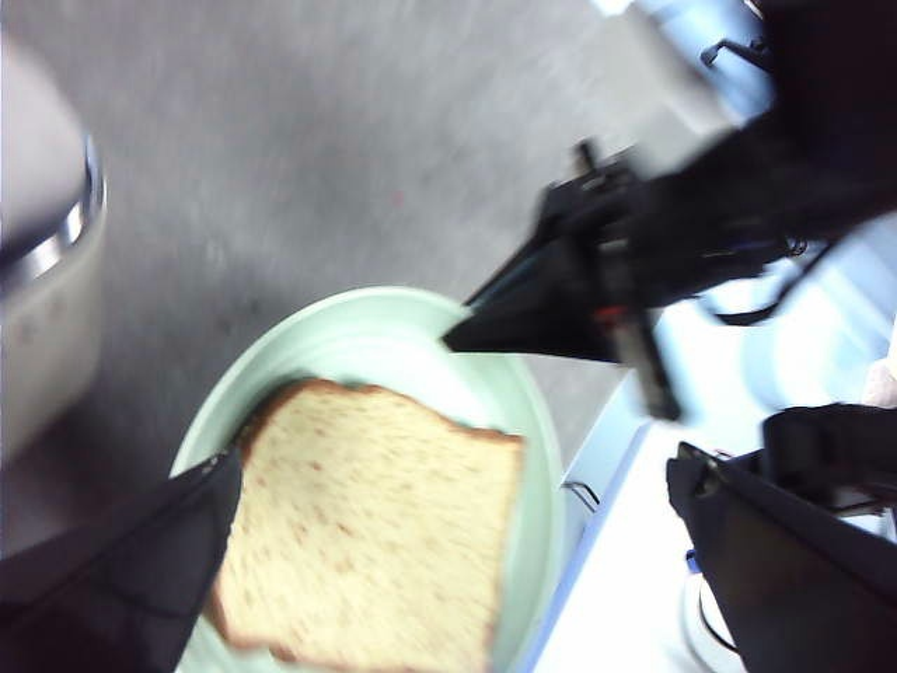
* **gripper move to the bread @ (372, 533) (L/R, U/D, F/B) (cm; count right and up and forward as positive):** -3.5, -9.3, 9.9
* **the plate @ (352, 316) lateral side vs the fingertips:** left
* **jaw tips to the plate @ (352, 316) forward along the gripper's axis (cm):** 14.6
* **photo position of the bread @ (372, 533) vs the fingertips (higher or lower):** lower
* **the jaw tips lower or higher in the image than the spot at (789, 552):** higher
